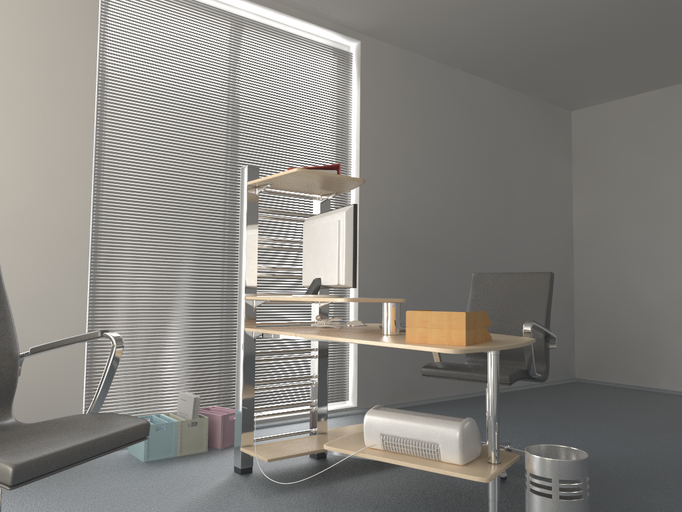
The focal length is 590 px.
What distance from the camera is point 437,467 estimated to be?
216cm

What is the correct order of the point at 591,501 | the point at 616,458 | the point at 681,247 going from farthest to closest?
the point at 681,247, the point at 616,458, the point at 591,501

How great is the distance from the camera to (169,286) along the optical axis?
372 cm

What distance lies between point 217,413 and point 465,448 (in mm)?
1827

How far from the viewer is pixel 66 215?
3299 mm

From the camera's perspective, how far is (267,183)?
2.98 metres

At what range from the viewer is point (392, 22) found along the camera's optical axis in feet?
14.8

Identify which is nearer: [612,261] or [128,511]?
[128,511]

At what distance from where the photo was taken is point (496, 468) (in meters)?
2.15

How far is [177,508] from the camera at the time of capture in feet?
8.14

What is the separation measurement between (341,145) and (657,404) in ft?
11.4

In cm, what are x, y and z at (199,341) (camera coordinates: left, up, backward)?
(92, -55, -383)

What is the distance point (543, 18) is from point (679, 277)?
2.90 m

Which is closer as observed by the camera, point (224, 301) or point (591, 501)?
point (591, 501)

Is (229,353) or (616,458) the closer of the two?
(616,458)

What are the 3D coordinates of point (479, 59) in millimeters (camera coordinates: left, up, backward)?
(-1221, 1733, -5219)

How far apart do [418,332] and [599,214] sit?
4.93m

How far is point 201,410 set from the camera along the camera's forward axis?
361cm

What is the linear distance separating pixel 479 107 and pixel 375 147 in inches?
56.8

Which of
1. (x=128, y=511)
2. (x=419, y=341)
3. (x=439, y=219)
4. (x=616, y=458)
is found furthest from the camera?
(x=439, y=219)

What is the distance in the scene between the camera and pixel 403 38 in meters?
4.80

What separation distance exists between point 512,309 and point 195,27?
2.71 meters

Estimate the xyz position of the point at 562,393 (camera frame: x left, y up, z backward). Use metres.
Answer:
(-2.09, -1.30, -5.57)
